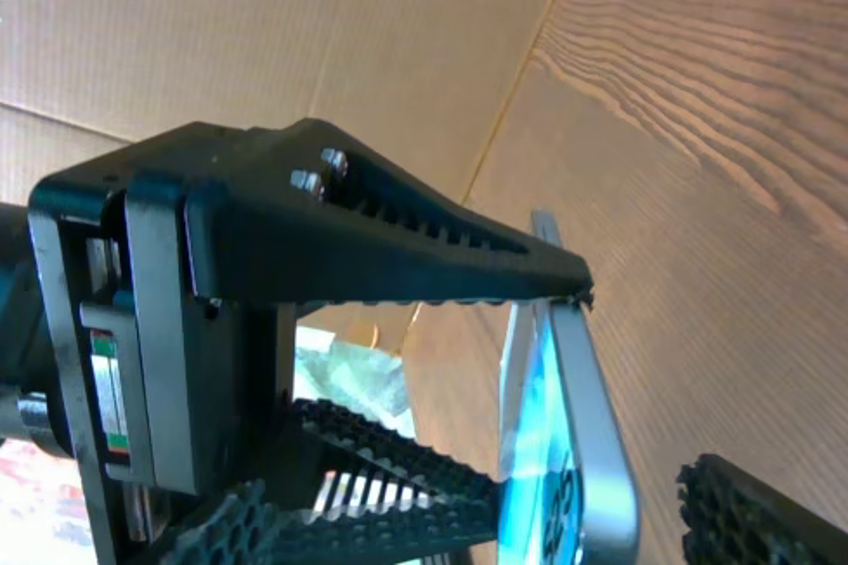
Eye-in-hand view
The phone on the left side of the tool? Write 1 for yes and 0 for no.
0
Depth reading at the phone? I need it in centimetres.
7.2 cm
